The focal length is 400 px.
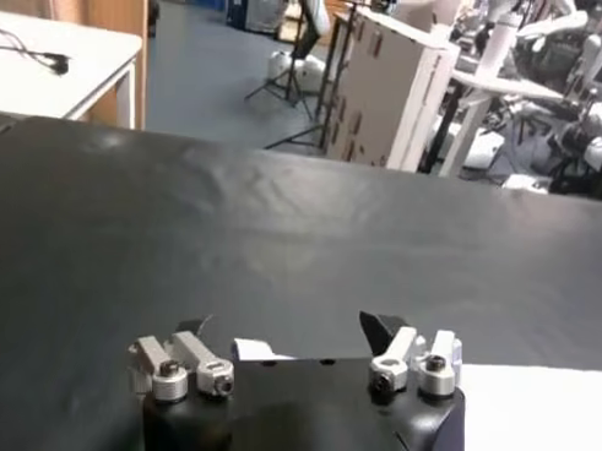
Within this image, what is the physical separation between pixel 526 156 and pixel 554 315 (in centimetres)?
353.5

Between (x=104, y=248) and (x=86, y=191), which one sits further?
(x=86, y=191)

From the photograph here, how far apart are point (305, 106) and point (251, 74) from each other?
926 millimetres

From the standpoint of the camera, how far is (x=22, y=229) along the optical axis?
0.33 m

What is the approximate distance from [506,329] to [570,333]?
0.06 meters

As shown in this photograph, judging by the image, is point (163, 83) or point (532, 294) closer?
point (532, 294)

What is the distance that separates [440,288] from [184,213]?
256 millimetres

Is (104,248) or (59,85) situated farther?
(59,85)

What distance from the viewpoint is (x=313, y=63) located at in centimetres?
364.2

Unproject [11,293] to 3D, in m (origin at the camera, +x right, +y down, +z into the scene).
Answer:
(-0.206, 0.048, 0.271)

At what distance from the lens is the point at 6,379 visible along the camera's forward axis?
22.2cm

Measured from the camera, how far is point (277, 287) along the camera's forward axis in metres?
0.34

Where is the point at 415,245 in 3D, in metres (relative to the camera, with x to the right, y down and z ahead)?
(0.120, 0.022, 0.436)

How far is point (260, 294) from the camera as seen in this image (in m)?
0.33

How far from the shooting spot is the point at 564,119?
1.59 meters

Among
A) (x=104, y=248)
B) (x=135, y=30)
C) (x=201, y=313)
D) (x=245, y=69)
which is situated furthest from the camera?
(x=245, y=69)

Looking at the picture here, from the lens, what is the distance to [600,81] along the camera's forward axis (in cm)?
178.1

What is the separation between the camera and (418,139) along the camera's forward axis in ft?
4.38

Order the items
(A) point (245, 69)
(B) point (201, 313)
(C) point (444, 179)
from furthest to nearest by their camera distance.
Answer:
(A) point (245, 69)
(C) point (444, 179)
(B) point (201, 313)

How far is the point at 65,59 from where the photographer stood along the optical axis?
0.70 meters

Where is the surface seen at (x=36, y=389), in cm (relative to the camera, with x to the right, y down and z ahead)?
(-15.4, 9.5, 22.2)

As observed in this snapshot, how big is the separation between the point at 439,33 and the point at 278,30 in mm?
4533

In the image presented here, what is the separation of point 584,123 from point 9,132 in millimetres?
1796
